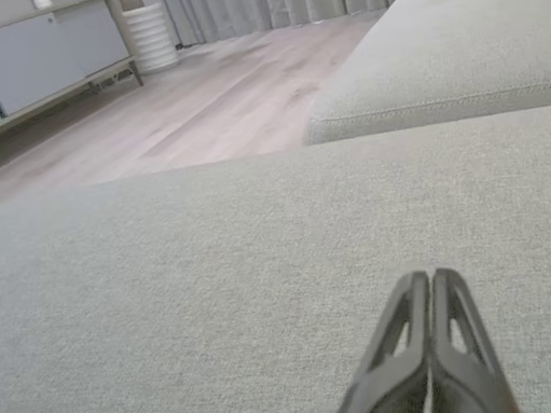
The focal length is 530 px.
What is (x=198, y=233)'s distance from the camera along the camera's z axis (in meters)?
0.38

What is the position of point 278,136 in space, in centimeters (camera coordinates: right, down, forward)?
(1.6, -22.7, 180.8)

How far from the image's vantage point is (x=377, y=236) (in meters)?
0.29

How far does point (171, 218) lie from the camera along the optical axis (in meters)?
0.42

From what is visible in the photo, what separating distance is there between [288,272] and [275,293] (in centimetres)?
1.8

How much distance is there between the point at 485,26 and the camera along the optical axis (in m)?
0.74

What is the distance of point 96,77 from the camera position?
3019 mm

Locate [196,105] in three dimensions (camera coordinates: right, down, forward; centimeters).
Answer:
(-32.4, -43.9, 253.1)

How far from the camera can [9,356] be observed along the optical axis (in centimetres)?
32.8

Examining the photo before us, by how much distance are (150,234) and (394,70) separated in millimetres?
440

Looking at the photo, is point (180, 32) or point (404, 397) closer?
point (404, 397)

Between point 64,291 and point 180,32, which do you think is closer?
point 64,291

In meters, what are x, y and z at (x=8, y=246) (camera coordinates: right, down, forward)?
(-0.205, 0.033, 0.485)

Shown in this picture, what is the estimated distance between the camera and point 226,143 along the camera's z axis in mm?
1905

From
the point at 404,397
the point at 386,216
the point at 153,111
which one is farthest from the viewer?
the point at 153,111

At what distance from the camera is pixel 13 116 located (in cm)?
255.7

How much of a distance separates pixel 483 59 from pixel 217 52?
325.3 cm

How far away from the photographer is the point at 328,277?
27.8 centimetres

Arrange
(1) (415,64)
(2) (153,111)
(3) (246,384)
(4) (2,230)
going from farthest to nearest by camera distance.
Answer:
(2) (153,111)
(1) (415,64)
(4) (2,230)
(3) (246,384)

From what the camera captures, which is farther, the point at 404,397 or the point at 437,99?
the point at 437,99

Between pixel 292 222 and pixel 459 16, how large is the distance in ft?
2.12

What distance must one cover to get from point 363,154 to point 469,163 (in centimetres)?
10.1

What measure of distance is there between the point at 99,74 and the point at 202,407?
3005 mm
